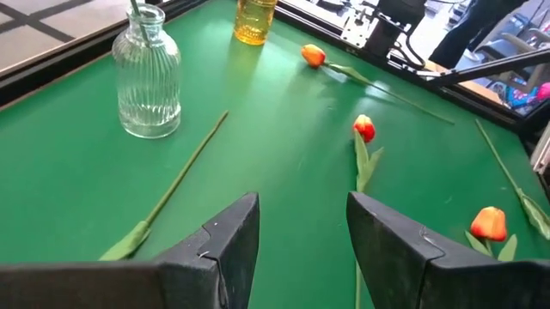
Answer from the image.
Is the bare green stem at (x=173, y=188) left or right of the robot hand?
left

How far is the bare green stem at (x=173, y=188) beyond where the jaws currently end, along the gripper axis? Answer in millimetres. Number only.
155

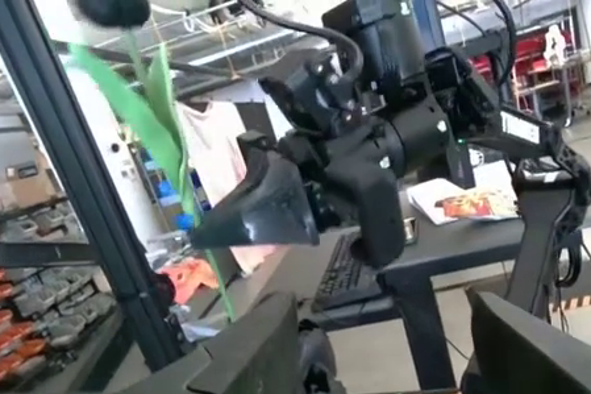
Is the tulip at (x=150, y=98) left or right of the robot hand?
left

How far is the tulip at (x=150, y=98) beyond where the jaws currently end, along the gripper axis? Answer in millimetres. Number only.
123

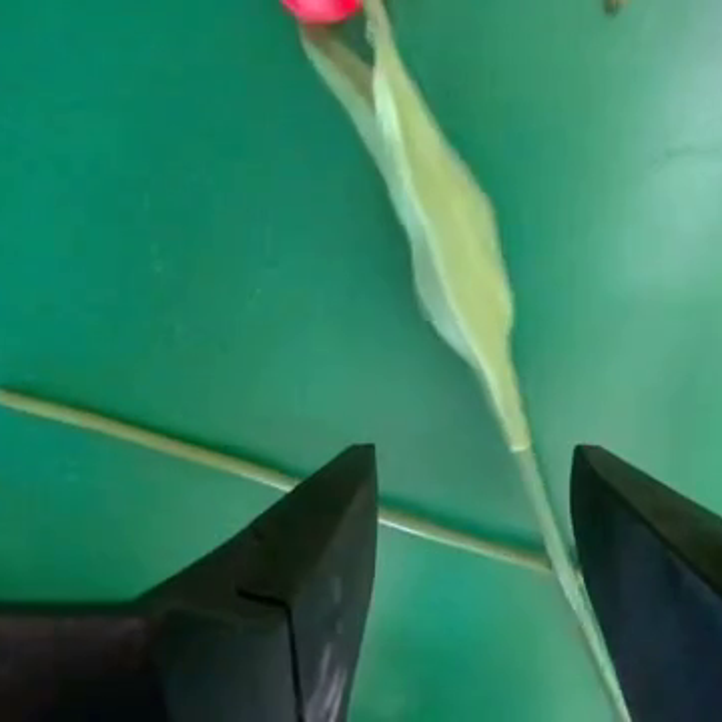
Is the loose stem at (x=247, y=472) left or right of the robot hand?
left

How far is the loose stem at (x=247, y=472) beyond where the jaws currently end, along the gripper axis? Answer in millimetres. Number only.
87

